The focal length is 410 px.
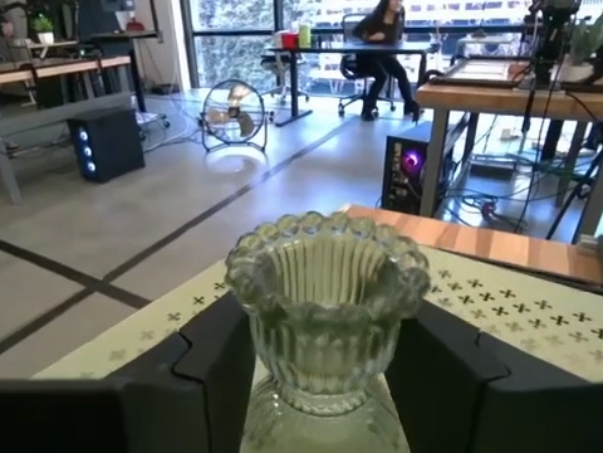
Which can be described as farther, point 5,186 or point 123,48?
point 123,48

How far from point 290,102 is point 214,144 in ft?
3.801

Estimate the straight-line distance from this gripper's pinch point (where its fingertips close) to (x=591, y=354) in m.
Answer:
0.133

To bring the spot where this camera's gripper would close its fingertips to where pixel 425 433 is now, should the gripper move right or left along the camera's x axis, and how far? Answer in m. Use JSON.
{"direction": "right", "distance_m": 0.019}

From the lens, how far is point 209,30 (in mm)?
4998

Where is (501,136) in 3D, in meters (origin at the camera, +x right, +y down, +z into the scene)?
(1.496, -0.673, 3.118)

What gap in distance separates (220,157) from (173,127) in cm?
106.3

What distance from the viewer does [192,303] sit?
211mm

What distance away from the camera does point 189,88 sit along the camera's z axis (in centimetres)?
527.6

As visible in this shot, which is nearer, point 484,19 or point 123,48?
point 123,48

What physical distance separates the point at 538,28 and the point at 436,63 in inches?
104.69

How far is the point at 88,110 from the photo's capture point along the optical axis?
3143 mm

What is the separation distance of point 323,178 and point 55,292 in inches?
75.76

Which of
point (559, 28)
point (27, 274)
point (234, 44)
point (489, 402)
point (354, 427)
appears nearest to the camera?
point (489, 402)

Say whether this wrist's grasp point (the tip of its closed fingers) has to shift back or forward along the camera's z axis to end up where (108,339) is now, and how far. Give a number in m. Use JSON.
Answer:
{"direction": "forward", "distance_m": 0.081}

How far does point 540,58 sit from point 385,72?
8.931 ft

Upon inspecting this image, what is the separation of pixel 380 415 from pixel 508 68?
2.090m

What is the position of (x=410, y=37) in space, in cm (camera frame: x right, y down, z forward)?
(108.8, -190.6, 415.5)

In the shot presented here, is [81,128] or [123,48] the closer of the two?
[81,128]

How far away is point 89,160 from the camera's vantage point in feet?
9.922

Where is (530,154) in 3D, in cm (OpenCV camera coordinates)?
(152.2, -48.1, 277.7)

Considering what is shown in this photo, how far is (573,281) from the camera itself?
454 millimetres

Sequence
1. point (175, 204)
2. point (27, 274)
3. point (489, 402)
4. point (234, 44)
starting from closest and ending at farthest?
1. point (489, 402)
2. point (27, 274)
3. point (175, 204)
4. point (234, 44)

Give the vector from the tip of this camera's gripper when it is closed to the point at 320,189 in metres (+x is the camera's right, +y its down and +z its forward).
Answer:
(0.127, -0.281, 2.781)

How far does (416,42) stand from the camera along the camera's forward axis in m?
4.053

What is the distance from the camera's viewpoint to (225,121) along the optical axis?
12.170 feet

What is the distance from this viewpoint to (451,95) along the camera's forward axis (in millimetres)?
1523
